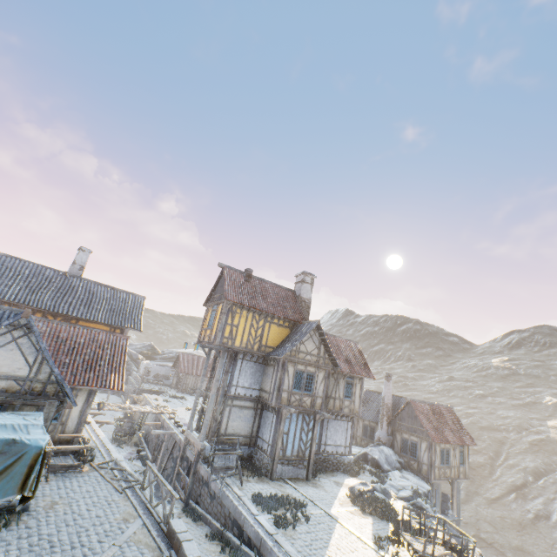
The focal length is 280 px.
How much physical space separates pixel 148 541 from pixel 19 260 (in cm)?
1986

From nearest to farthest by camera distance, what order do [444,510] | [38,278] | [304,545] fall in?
[304,545] → [38,278] → [444,510]

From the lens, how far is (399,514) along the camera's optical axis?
48.0 ft

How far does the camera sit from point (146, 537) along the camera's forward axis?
945 cm

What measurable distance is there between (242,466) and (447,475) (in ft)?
63.7

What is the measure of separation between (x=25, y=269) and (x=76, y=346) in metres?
8.13

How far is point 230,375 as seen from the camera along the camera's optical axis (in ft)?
62.4

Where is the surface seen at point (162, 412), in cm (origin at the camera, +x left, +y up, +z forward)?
(1126, -1303, 2698)

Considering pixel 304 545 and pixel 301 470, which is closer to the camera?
pixel 304 545

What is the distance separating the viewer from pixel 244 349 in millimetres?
19094

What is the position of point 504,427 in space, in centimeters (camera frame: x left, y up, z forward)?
(-4435, -2931, 5469)

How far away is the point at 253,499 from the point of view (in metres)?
13.6

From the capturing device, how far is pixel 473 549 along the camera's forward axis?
10258mm

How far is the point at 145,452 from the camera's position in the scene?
24719mm

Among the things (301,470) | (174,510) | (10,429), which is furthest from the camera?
(301,470)

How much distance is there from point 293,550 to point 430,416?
2167cm

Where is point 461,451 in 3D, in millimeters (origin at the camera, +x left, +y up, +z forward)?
(-17340, -16351, 26359)

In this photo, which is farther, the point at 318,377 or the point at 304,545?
the point at 318,377

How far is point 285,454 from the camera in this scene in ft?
58.1

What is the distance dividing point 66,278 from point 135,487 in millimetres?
15877

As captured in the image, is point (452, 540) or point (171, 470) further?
point (171, 470)

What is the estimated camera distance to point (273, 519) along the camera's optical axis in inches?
483

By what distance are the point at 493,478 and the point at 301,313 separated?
45605 millimetres
